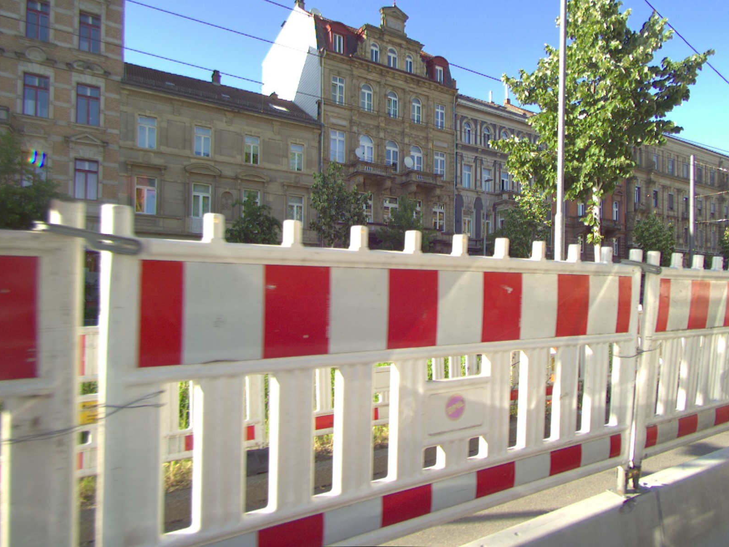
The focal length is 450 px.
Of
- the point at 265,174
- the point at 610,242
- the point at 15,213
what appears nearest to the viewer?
the point at 15,213

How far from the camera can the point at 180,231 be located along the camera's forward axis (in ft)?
87.8

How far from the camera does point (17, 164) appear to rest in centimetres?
1923

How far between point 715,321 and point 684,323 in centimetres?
33

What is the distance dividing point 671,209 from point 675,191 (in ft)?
7.85

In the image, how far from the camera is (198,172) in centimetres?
2732

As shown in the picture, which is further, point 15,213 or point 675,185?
point 675,185

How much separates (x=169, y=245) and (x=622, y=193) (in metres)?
45.9

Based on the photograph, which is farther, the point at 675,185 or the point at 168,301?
the point at 675,185

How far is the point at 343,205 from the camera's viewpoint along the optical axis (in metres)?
15.4

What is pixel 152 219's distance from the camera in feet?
85.7

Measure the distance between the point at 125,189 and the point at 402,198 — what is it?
53.8ft

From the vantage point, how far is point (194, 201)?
27775mm

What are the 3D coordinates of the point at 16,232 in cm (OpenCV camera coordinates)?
(-1456, -165, 1921)

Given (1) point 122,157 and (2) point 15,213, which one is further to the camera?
(1) point 122,157

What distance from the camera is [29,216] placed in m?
19.4

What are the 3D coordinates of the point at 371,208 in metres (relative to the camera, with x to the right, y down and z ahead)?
(0.53, -4.70, 33.50)

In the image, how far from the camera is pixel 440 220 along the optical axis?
1459 inches

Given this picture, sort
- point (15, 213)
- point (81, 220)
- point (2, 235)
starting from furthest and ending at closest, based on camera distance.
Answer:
point (81, 220) → point (2, 235) → point (15, 213)

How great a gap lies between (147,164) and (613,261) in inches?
1767

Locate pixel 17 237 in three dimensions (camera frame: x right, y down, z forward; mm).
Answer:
(-17405, -1746, 23018)

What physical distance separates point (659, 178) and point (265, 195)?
47.8 meters

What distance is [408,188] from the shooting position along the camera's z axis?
33.6 m
